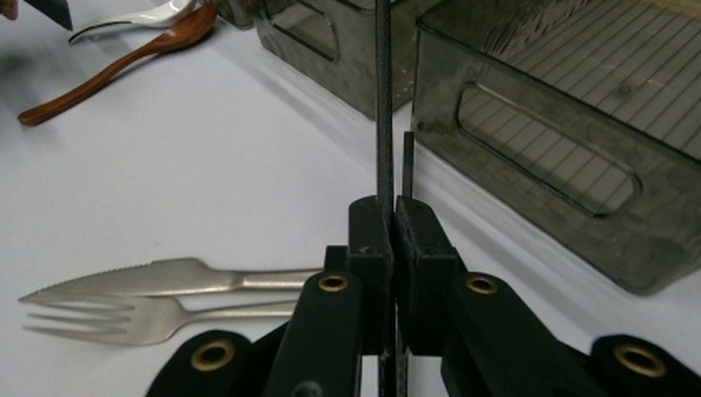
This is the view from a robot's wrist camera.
Give me the direct distance from the spot at pixel (317,301) to the black chopsticks seen at (383,99). In cm, please.
Answer:
7.5 centimeters
which is nearer, the spot at pixel (551,316) or the spot at pixel (254,247)
Answer:
the spot at pixel (551,316)
the black chopsticks seen at (383,99) further than 20 centimeters from cam
Answer:
no
Could you estimate how far the spot at pixel (317,110) is from the camera in cm?
Answer:
25.6 centimeters
